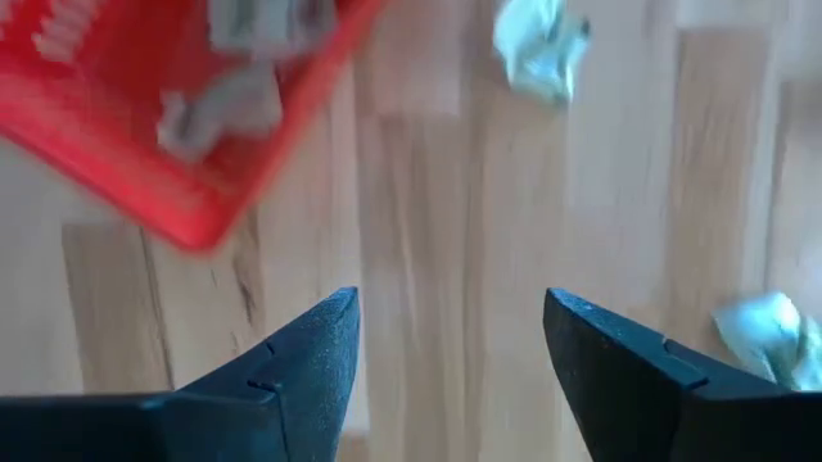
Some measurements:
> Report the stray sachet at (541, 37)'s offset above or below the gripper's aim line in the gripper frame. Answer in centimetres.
The up/down move of the end effector in its own frame that lines it up with the stray sachet at (541, 37) is 6.9 cm up.
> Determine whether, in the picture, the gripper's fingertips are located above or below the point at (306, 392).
The gripper's fingertips appear above the point at (306, 392) in the picture.
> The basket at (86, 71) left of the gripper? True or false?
true
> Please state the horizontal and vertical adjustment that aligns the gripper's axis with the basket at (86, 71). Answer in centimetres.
The in-plane displacement from the gripper axis to the basket at (86, 71) amounts to 14.5 cm left and 5.8 cm up.
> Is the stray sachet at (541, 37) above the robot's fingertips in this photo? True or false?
True.
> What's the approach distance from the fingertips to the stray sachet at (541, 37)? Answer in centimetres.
Measured along the approach axis, the fingertips are short of the stray sachet at (541, 37) by 7.5 cm.
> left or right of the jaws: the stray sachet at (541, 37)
Relative to the gripper, the stray sachet at (541, 37) is on the right.
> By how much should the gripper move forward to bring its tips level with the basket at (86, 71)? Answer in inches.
Along the gripper's pointing direction, the basket at (86, 71) lies ahead of the fingertips by 3.3 in.
